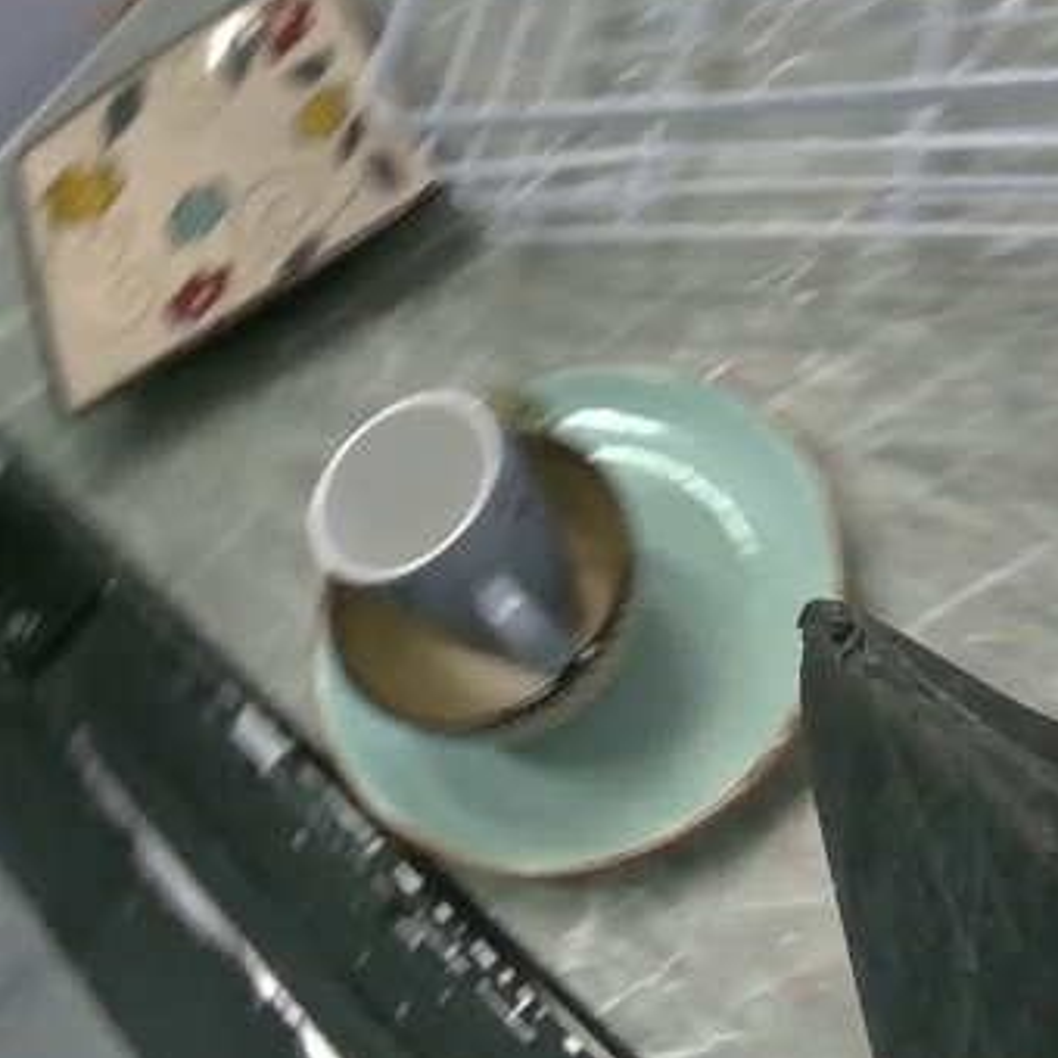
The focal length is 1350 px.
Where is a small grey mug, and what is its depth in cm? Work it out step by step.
Position in the image: (434, 524)
Endpoints: (333, 455), (568, 564)
Size in pixels = √((568 − 333)² + (564 − 455)²) = 259 px
Real size ≈ 8.6 cm
Depth = focal length × real size ÷ size in pixels = 1350 × 8.6 ÷ 259 = 44.8 cm
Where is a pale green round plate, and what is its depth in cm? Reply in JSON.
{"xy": [561, 804], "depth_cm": 46.6}
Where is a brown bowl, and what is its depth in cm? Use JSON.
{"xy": [424, 673], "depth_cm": 45.6}
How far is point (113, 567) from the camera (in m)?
0.623
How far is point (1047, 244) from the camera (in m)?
0.500
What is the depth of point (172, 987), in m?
0.497
